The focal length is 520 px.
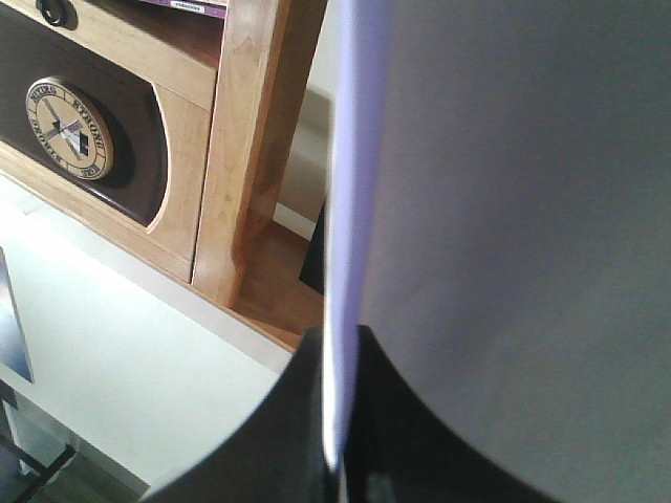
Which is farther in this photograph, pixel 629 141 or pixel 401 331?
pixel 401 331

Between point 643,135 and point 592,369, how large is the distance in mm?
90

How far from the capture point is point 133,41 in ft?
1.718

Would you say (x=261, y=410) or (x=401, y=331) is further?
(x=401, y=331)

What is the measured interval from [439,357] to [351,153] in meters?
0.122

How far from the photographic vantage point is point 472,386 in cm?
22.6

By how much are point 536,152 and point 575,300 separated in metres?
0.060

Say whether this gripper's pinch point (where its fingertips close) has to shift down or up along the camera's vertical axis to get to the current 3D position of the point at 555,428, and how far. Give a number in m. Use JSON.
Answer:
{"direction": "down", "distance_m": 0.054}

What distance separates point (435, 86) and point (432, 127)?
0.020 metres

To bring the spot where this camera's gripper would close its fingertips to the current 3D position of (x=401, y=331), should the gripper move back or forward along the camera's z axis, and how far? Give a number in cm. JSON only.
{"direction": "forward", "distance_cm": 9.7}

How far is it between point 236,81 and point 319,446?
0.470 m

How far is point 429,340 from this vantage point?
0.716 feet

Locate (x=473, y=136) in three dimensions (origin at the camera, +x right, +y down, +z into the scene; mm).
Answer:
(50, -36, 190)

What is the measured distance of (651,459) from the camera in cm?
22.4

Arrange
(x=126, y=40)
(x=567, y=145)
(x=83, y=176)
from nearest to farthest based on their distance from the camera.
(x=567, y=145)
(x=126, y=40)
(x=83, y=176)

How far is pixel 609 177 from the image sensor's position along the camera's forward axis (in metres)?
0.188

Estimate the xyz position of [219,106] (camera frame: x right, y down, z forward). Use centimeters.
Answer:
(-11.7, -13.2, 53.0)

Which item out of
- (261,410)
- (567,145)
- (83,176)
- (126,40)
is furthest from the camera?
(83,176)

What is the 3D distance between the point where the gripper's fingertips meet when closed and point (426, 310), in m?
0.102

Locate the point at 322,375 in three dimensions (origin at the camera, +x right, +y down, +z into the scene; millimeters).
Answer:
(-2, 25, 93)

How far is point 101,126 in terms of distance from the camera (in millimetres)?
629

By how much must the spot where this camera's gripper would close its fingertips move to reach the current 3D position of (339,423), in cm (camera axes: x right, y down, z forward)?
(0.1, 0.1, -3.3)

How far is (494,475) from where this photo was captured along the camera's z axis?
0.215 feet

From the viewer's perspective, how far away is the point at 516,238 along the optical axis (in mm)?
198

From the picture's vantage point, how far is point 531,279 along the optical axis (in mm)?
206

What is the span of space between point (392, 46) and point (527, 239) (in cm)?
9.1
